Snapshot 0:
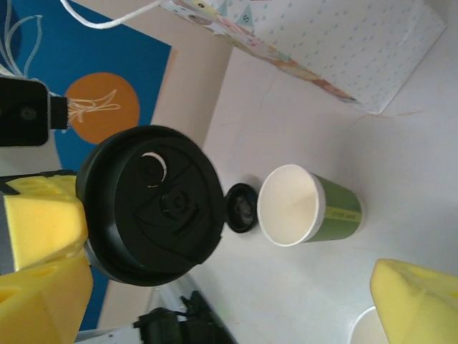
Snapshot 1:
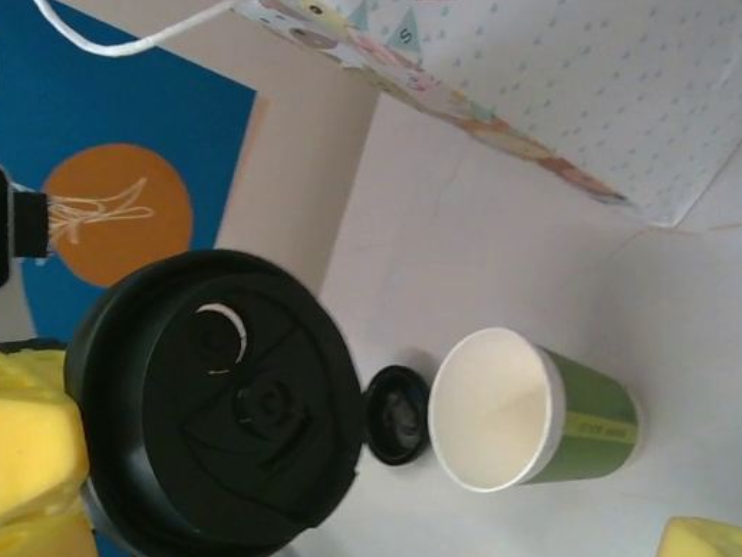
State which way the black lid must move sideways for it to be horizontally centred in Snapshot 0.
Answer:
right
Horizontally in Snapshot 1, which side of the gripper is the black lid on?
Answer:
left
